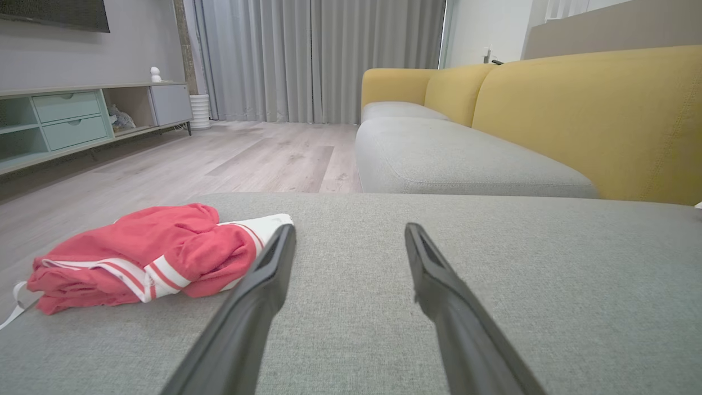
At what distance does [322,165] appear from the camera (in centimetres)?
191.7

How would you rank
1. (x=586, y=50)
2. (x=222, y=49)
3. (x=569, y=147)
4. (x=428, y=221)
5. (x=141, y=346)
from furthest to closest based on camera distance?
(x=222, y=49) > (x=586, y=50) > (x=569, y=147) > (x=428, y=221) > (x=141, y=346)

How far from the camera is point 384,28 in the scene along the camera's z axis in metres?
3.311

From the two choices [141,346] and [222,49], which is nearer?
[141,346]

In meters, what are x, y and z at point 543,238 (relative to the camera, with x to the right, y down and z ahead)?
(0.231, 0.050, 0.326)

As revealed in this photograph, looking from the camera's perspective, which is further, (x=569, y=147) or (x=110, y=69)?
(x=110, y=69)

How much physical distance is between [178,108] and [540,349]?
2993 mm

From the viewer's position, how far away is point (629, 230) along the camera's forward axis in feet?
1.170

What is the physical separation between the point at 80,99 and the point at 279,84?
88.64 inches

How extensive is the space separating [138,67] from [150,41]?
34.3 centimetres

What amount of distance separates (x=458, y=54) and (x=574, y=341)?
121.72 inches

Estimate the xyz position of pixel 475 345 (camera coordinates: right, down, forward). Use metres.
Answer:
(0.028, 0.034, 0.060)

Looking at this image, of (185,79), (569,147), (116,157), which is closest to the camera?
(569,147)

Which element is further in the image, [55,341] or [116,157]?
[116,157]

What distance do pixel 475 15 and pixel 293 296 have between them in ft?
9.610

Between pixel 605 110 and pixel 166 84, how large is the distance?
2845 millimetres

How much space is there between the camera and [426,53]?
11.159ft

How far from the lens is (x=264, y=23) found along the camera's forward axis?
329.8 cm

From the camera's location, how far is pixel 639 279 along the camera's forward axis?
0.259 m

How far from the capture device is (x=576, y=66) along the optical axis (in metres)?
0.904

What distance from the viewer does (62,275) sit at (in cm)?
21.0

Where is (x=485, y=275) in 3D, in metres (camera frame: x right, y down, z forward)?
(0.130, 0.076, 0.263)

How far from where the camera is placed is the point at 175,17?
2881mm
